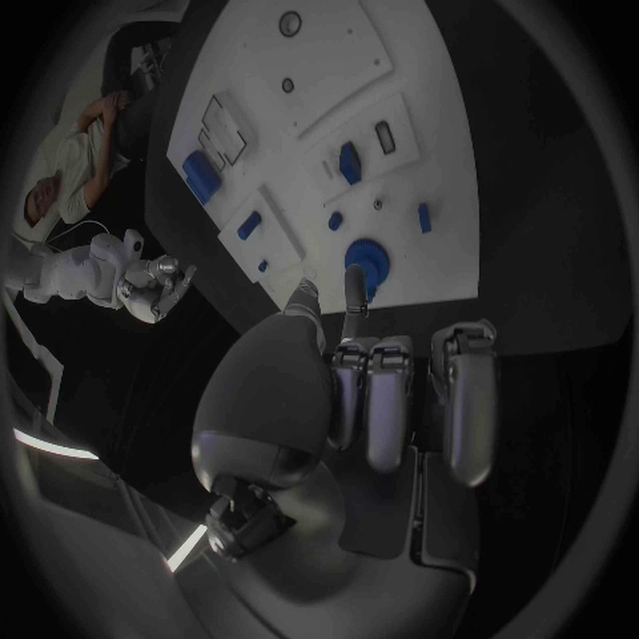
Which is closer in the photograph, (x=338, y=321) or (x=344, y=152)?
(x=344, y=152)

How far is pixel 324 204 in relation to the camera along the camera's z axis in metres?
0.200

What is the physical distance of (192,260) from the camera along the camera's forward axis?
41.3cm

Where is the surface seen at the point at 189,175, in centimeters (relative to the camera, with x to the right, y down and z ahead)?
(-18.7, -16.6, 18.3)

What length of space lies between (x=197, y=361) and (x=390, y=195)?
1.202 metres

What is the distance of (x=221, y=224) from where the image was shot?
27.8cm

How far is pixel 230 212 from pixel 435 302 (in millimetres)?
339

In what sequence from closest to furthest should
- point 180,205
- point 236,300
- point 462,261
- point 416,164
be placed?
point 416,164, point 462,261, point 180,205, point 236,300

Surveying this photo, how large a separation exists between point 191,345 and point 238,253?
946 millimetres

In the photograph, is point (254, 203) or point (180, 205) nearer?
point (254, 203)

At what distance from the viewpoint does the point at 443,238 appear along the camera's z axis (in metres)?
0.170

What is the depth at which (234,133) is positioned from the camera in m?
0.147

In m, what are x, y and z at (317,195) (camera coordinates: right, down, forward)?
(-0.006, -0.119, 0.194)

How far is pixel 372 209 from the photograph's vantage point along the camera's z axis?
18.5 centimetres

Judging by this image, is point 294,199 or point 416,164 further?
point 294,199

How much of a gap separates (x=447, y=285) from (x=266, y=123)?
0.273 m

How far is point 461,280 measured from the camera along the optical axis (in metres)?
0.191

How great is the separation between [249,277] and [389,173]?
0.932ft

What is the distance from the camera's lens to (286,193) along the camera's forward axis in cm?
20.6

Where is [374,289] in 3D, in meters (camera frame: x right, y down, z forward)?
(0.074, -0.036, 0.247)

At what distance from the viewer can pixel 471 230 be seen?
0.147 m

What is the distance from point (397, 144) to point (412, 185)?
3.9cm

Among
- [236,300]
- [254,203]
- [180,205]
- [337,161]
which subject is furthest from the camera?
[236,300]
